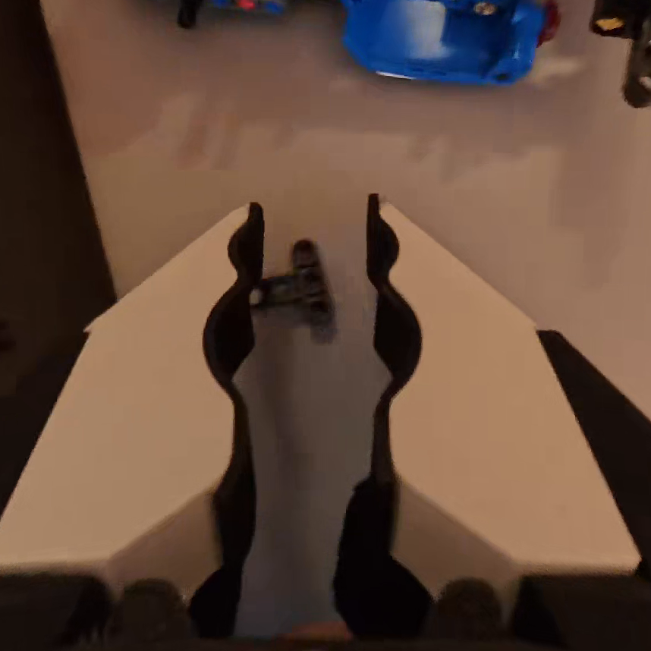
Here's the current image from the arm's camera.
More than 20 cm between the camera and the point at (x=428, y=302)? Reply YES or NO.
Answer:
NO.
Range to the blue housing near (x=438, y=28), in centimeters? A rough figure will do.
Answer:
14 cm.
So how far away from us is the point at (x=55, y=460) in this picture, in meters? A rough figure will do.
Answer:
0.07 m.
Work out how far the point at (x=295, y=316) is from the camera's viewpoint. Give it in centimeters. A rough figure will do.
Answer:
17 cm.
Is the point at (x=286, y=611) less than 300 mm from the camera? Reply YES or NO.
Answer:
YES.
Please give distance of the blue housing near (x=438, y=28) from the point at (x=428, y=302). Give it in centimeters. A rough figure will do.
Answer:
8 cm.
